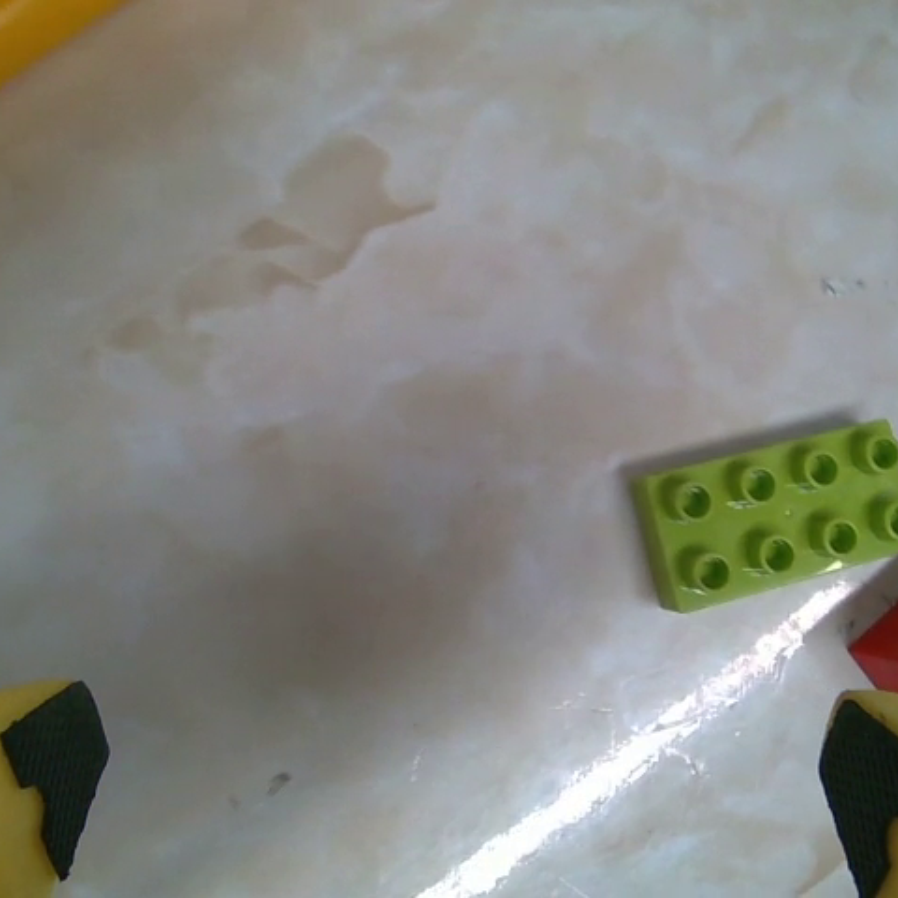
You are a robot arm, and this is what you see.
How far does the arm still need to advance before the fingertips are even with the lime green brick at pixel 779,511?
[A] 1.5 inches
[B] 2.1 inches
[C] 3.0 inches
C
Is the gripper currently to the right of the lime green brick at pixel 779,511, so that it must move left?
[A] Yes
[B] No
B
